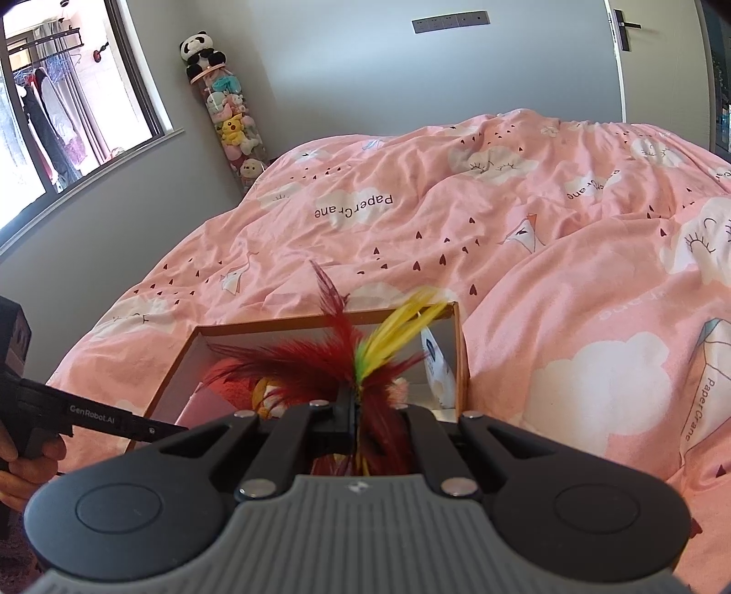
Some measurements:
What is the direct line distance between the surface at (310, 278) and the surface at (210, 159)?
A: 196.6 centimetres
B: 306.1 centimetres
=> A
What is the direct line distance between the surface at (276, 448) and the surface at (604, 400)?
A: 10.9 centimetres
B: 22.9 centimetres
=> B
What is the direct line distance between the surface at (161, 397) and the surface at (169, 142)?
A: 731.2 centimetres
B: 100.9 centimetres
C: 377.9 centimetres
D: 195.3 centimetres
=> D
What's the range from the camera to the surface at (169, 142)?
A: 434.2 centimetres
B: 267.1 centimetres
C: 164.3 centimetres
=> C
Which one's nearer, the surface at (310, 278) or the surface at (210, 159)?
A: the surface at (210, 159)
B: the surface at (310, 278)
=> B
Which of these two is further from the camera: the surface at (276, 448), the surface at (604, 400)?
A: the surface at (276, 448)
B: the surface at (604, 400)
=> B
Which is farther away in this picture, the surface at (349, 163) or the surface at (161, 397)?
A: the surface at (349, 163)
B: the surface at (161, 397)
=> A
